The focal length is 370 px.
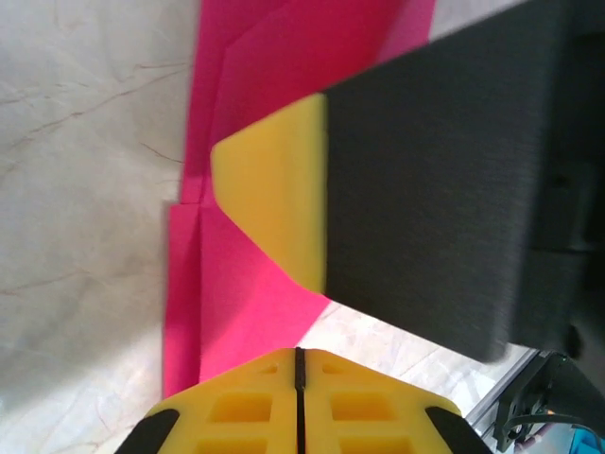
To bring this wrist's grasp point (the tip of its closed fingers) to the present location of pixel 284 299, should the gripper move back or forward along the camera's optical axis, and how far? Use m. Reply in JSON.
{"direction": "forward", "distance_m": 0.037}

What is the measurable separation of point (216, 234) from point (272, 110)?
0.129 feet

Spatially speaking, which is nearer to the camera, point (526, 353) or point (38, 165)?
point (38, 165)

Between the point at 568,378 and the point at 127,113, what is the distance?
0.445 meters

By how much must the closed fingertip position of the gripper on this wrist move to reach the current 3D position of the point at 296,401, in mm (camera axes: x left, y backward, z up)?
(1, 27, 4)

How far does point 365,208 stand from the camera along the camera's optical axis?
0.060m

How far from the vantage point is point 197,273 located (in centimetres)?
10.5

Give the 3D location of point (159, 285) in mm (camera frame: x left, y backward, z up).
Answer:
(37, -99, -15)

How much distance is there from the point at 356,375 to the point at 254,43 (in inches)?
3.38

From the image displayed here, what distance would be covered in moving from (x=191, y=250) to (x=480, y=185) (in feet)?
0.244

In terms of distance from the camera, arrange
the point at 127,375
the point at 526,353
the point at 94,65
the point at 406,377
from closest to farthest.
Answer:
1. the point at 94,65
2. the point at 127,375
3. the point at 406,377
4. the point at 526,353

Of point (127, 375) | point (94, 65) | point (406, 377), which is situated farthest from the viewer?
point (406, 377)

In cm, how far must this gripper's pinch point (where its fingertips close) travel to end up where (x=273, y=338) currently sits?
3.9

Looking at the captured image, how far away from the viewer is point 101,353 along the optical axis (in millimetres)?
94

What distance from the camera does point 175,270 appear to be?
0.100m

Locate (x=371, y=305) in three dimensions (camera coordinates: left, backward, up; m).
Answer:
(-0.013, -0.065, -0.013)

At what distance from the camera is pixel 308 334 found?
143 millimetres

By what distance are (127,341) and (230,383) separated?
1.62 inches

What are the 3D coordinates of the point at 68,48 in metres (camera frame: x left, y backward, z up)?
(0.046, -0.074, 0.036)

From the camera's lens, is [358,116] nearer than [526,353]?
Yes

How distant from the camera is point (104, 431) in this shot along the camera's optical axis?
0.100 metres

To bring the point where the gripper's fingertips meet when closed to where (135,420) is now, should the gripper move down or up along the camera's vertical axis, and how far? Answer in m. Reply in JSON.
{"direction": "down", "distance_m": 0.020}

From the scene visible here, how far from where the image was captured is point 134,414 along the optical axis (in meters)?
0.104

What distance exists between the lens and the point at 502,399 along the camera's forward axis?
33.3 cm

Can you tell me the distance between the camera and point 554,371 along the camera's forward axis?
1.210 feet

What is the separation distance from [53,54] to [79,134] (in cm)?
1.6

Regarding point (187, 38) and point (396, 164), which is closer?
point (396, 164)
